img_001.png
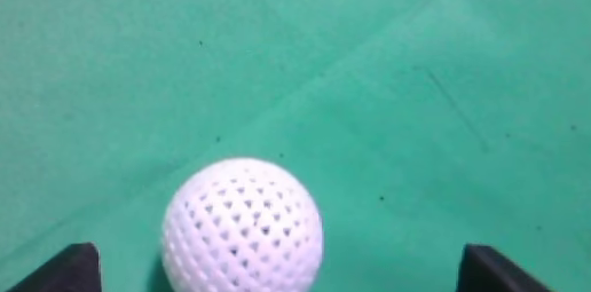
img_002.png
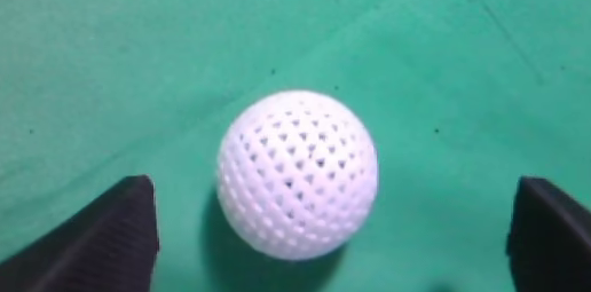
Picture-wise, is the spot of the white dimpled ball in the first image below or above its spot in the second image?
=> Below
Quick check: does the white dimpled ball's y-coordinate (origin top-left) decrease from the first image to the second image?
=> Yes
